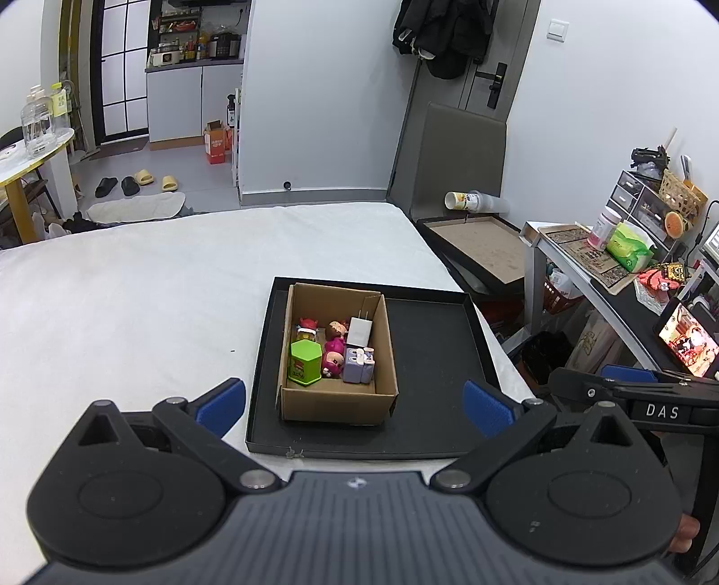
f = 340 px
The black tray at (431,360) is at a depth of 0.60 m.
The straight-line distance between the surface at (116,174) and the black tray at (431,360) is 2.60 m.
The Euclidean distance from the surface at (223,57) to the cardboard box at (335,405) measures 3.05 m.
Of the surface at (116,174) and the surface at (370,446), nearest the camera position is the surface at (370,446).
